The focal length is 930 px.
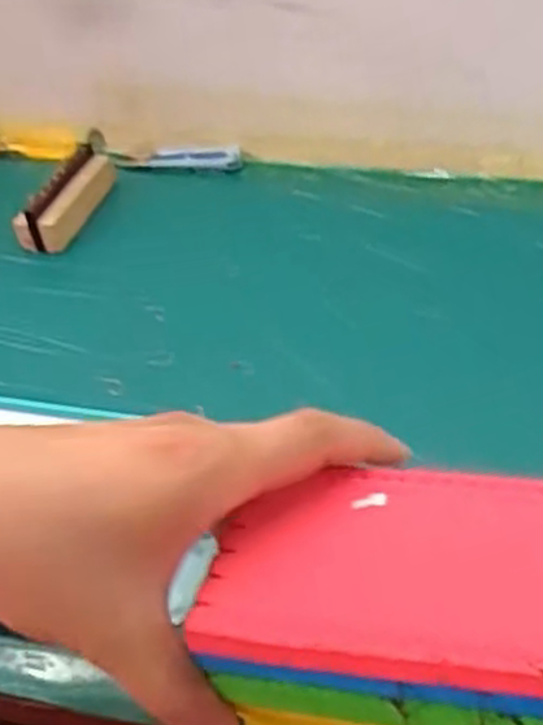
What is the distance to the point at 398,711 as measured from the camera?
0.942 feet

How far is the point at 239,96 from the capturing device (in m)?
0.695

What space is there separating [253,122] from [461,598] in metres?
0.491

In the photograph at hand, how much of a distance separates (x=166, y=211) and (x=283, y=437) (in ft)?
1.297

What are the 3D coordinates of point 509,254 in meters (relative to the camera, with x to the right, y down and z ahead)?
(0.150, -0.068, 0.571)

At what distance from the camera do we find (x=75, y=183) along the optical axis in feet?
2.176

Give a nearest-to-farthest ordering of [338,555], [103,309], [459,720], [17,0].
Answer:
[459,720], [338,555], [103,309], [17,0]

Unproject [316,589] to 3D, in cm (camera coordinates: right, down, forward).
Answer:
(1.5, 7.4, 30.0)

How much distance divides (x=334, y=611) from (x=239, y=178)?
1.544 feet

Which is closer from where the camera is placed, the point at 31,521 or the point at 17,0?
the point at 31,521

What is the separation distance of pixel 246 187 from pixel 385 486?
40.8cm

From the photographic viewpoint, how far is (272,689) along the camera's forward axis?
0.983 ft

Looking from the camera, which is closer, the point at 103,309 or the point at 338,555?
the point at 338,555

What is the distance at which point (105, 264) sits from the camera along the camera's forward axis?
0.630 metres

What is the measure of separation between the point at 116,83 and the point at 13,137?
99mm

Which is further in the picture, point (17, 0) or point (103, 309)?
point (17, 0)

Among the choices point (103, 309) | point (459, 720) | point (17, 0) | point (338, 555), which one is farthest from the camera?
point (17, 0)

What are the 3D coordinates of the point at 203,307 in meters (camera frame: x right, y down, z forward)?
(-0.041, -0.034, 0.585)

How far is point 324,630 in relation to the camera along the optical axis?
0.936 ft

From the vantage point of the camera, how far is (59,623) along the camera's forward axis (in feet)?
0.952

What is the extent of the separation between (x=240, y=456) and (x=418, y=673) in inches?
3.52

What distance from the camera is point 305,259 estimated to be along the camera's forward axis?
605mm

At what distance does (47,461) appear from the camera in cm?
29.8
